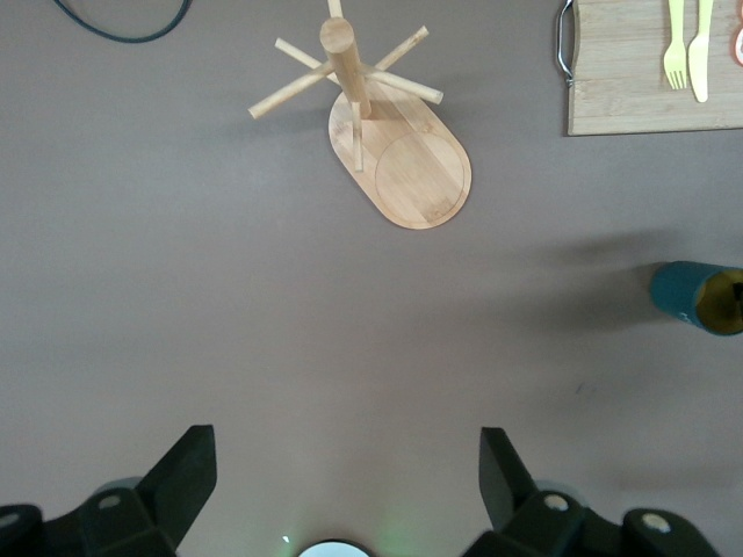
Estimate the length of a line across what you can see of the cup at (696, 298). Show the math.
True size ≈ 8.0 cm
Edge pixels: (693, 325), (702, 263)
Apparent size = √((702 − 693)² + (325 − 263)²) = 63 px
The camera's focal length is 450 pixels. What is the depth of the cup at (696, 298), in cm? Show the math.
Distance from the camera = focal length × true size / apparent size = 450 × 8.0 / 63 = 57.1 cm
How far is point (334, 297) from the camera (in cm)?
64.8
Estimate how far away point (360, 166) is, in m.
0.53
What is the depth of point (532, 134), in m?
0.60
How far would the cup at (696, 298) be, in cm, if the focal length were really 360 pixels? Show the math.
Distance from the camera = focal length × true size / apparent size = 360 × 8.0 / 63 = 45.7 cm
